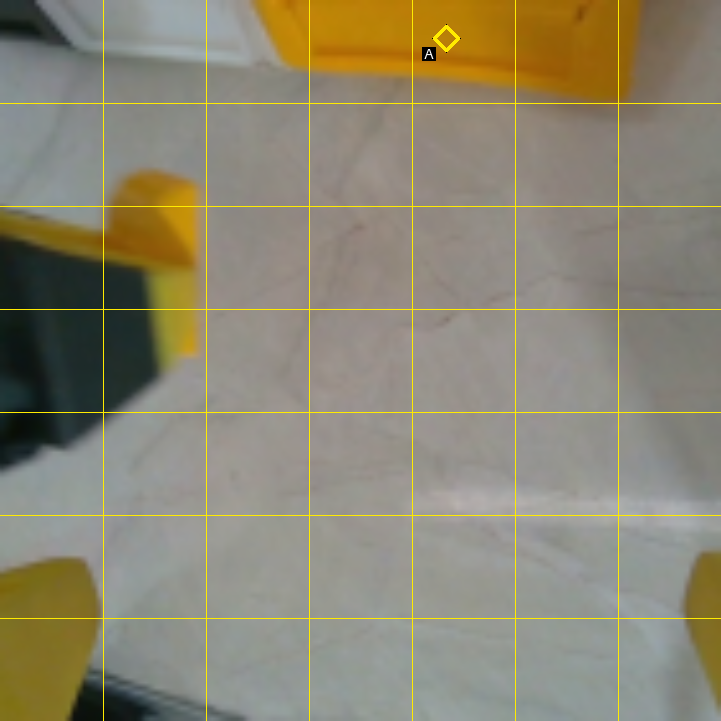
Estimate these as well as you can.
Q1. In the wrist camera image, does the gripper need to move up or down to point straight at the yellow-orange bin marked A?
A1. To point straight at the yellow-orange bin marked A, the robot's hand shifts in its camera picture up.

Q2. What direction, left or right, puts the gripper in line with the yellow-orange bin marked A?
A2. With respect to the fingers, the yellow-orange bin marked A is located on the right.

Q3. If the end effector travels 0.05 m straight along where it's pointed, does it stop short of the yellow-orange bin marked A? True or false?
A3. True

